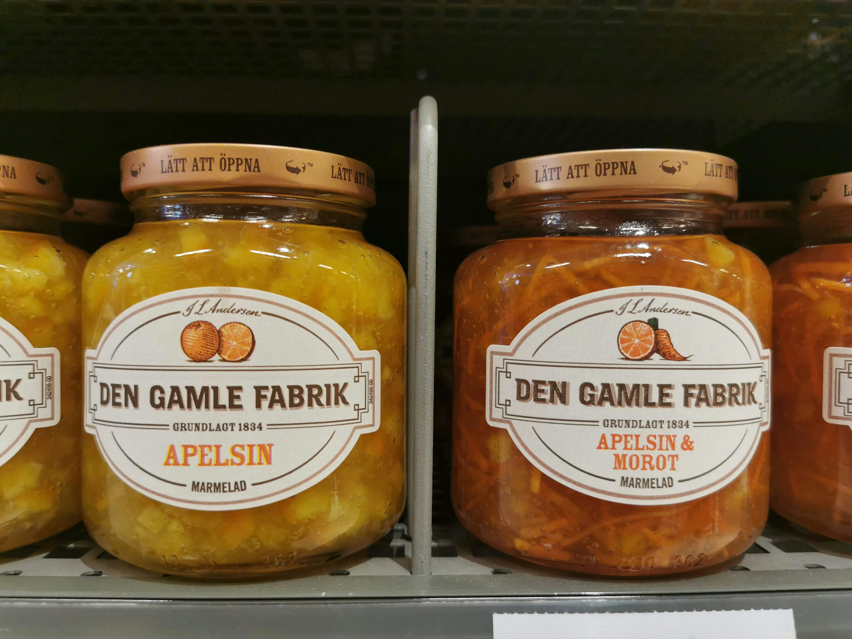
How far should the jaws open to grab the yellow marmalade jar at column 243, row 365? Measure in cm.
The physical width of the yellow marmalade jar at column 243, row 365 comes out to 7.9 centimetres.
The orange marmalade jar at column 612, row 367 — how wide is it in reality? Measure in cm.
A gripper closing on the orange marmalade jar at column 612, row 367 needs an opening of about 7.8 centimetres.
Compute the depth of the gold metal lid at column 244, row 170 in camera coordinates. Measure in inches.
Relative to the camera, the gold metal lid at column 244, row 170 sits at a depth of 6.6 inches.
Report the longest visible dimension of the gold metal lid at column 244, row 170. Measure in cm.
End to end, the gold metal lid at column 244, row 170 spans about 6.4 centimetres.
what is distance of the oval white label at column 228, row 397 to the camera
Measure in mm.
The estimated depth of the oval white label at column 228, row 397 from the camera is 165 millimetres.
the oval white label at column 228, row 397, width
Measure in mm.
To grasp the oval white label at column 228, row 397, the gripper must open about 71 millimetres.
